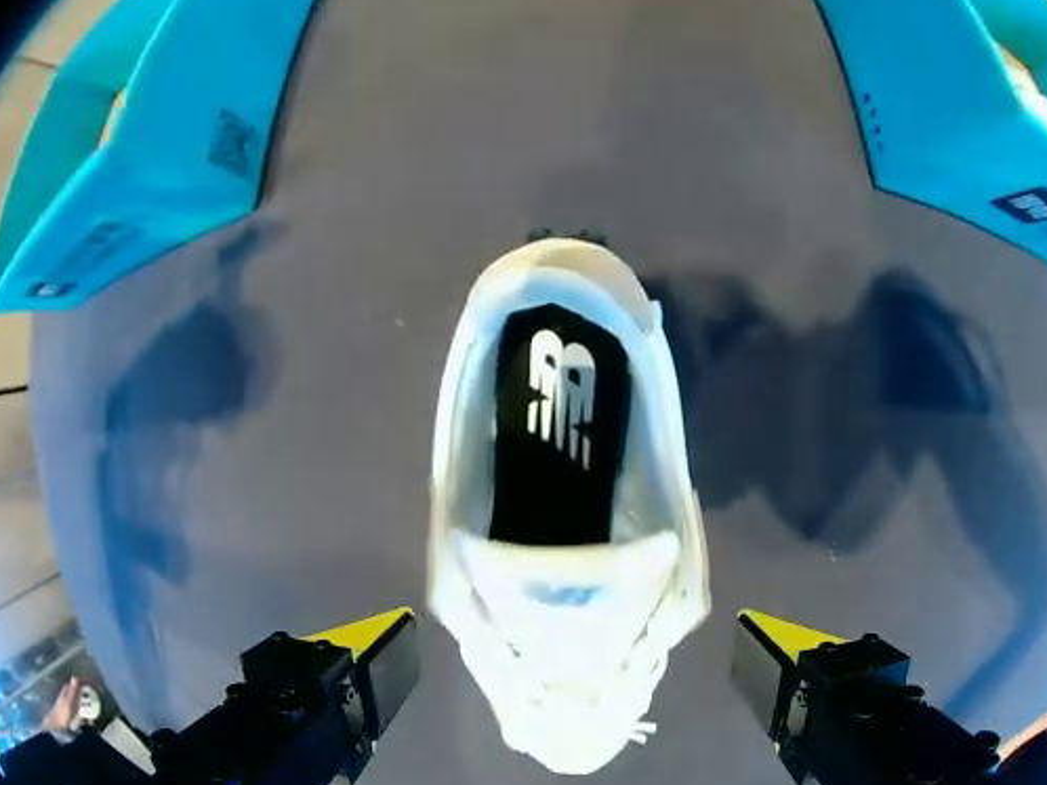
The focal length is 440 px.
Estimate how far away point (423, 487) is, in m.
0.245
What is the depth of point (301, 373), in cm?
23.2
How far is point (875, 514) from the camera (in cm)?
24.4
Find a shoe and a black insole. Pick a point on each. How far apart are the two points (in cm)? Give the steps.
Shoe: pixel (568, 533), depth ≈ 20.8 cm
Black insole: pixel (562, 371), depth ≈ 18.8 cm
Offset across the image ≈ 7.3 cm
Depth offset = 20.8 - 18.8 = 2.0 cm
Distance = √(offset across the image² + depth offset²) = √(7.3² + 2.0²) = 7.6 cm
